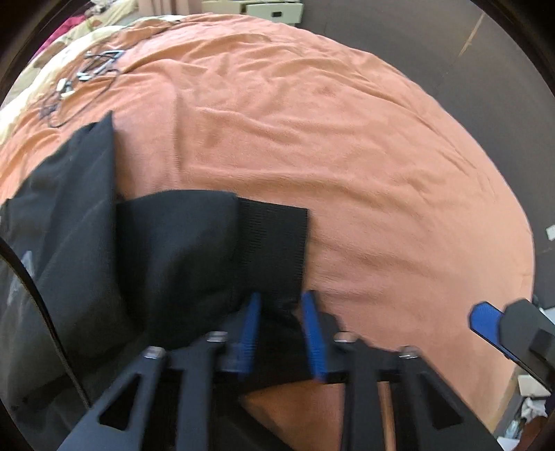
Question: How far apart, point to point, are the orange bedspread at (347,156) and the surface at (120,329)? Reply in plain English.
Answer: Best guess: 18.3 centimeters.

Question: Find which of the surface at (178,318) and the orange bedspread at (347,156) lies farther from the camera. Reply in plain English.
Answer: The orange bedspread at (347,156) is further away.

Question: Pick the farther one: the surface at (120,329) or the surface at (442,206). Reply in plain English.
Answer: The surface at (442,206) is the more distant one.

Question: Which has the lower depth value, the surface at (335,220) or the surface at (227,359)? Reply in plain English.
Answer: Pretty sure it's the surface at (227,359).

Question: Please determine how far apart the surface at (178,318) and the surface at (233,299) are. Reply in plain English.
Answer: The distance is about 3.2 centimeters.

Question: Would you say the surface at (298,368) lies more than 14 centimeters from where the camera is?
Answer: no

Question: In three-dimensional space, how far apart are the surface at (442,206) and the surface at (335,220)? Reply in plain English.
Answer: Around 10.8 centimeters, point to point.

